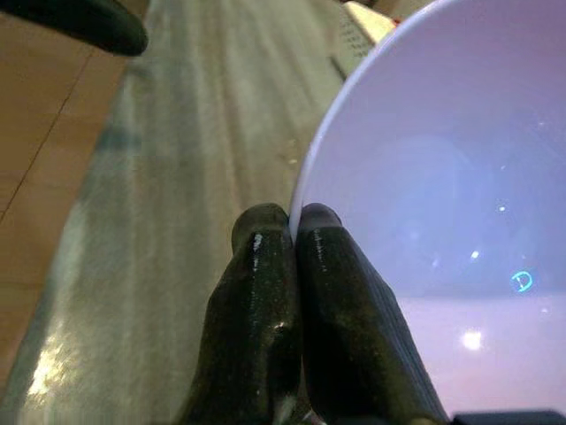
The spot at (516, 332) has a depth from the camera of 14.2 centimetres.
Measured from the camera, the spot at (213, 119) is 22.2 centimetres away.
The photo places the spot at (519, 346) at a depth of 14.1 centimetres.
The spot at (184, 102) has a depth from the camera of 22.0 centimetres.
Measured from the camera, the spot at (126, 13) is 15.1 centimetres away.
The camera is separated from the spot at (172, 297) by 14.4 centimetres.
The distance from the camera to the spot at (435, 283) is 13.7 centimetres.
